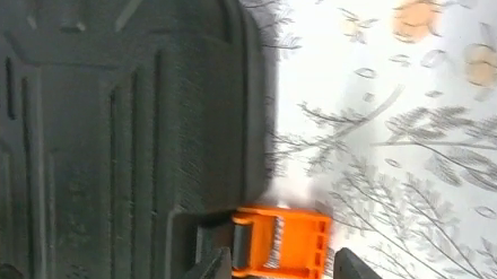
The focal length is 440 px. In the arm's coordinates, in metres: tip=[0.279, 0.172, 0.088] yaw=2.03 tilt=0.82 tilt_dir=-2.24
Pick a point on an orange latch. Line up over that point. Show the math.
Orange latch: at (305, 232)
Spot straight below the gripper: (353, 217)
Error right in the image ≈ -0.025 m
Error up in the image ≈ -0.009 m
Image right, in the arm's axes = (cos(yaw), sin(yaw)) = (cos(2.03), sin(2.03)) = (-0.443, 0.896)
Image up, in the arm's axes = (-sin(yaw), cos(yaw)) = (-0.896, -0.443)
Move = error right * image right + error up * image up = -0.025 * (-0.443, 0.896) + (-0.009) * (-0.896, -0.443) = (0.019, -0.018) m
Goal = tip + move = (0.279, 0.172) + (0.019, -0.018) = (0.298, 0.154) m
Length of the move = sqrt(0.019^2 + (-0.018)^2) = 0.026 m
Already lined up (within 0.02 m)? 0.026 >= 0.02, so no
